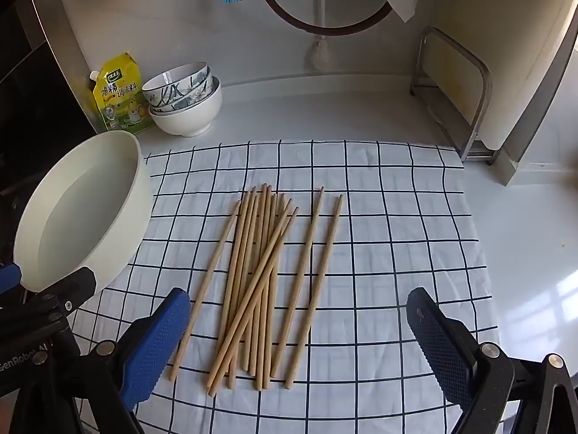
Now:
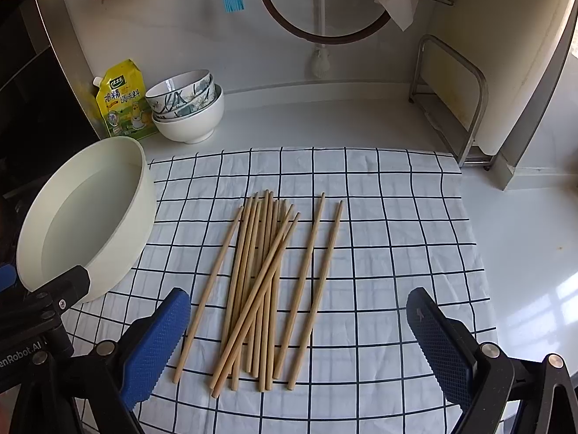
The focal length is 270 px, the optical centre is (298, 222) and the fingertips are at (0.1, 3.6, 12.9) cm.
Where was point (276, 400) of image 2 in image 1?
[273, 399]
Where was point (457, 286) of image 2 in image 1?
[459, 283]
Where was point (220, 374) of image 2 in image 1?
[217, 372]
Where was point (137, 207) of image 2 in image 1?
[133, 202]
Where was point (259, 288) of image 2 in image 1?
[256, 285]
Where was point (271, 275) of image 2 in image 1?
[269, 271]
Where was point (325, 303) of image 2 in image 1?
[323, 299]
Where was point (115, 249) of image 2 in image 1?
[111, 245]
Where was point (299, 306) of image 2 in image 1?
[297, 302]
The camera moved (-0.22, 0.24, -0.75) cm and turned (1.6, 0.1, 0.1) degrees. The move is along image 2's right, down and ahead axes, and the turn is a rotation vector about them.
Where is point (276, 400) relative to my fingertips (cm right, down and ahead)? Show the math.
Match in image 1: (273, 399)
Lens distortion: too large to triangulate
Estimated depth ≈ 22.6 cm
Right of the camera ≈ -2.2 cm
Down from the camera ≈ 17.7 cm
Offset = (right, down, depth) − fingertips = (-2.2, 17.7, 22.6) − (0.1, 3.6, 12.9) = (-2.3, 14.1, 9.7) cm
Between the fingers? no
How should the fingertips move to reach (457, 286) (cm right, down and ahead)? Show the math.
Match in image 1: (459, 283)
Lens distortion: too large to triangulate
Estimated depth ≈ 27.7 cm
Right of the camera ≈ 19.0 cm
Down from the camera ≈ 7.6 cm
Offset = (right, down, depth) − fingertips = (19.0, 7.6, 27.7) − (0.1, 3.6, 12.9) = (18.9, 4.0, 14.8) cm
Between the fingers? no
